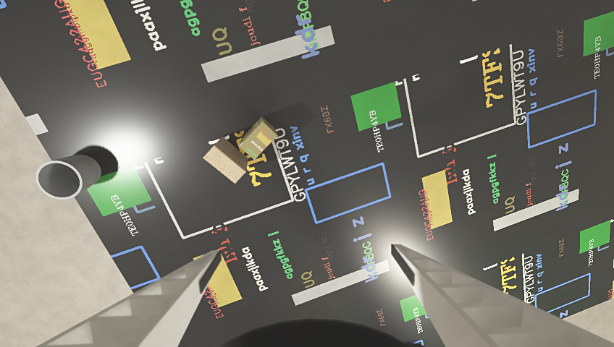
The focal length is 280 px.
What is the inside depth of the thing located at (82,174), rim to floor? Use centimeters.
3.7

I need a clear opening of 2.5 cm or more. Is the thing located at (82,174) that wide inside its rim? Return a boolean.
True

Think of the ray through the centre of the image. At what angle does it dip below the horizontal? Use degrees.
72

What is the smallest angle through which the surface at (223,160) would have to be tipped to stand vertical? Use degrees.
90

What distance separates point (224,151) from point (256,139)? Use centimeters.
3.4

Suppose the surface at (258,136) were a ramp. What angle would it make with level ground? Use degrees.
0

